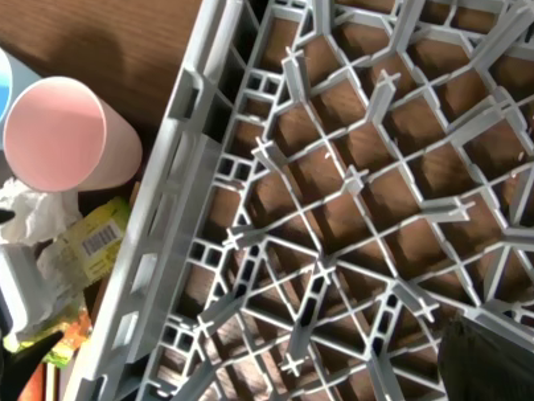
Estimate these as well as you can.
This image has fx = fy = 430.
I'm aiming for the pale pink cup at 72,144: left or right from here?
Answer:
left
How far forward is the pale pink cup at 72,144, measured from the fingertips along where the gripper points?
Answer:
around 23.3 centimetres
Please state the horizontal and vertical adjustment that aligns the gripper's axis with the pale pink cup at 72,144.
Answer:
11.3 centimetres left / 2.5 centimetres down
